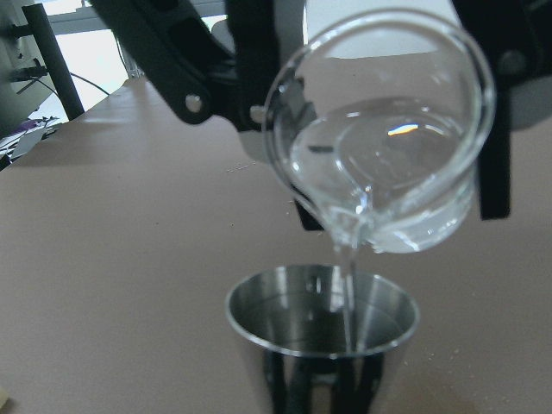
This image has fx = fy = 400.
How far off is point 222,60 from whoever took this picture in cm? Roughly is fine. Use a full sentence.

The estimated depth of point 222,60 from the camera is 10cm.

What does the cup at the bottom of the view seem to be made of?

Shiny metal, probably stainless steel

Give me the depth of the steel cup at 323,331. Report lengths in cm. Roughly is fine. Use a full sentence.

The distance between the lens and the steel cup at 323,331 is 12cm.

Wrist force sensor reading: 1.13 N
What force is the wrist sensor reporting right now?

1.13 N

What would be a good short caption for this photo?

A gripper pours clear liquid from a see-through container into a metal cup.

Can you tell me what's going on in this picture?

A dark gripper is tilting a clear container so that a stream of clear liquid pours into a shiny metal cup on a brownish surface.

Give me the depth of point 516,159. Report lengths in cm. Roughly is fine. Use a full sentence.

The distance between the camera and point 516,159 comes out to 52cm.

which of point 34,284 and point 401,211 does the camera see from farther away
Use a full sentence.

Comparing point 401,211 and point 34,284, the more distant object is point 34,284.

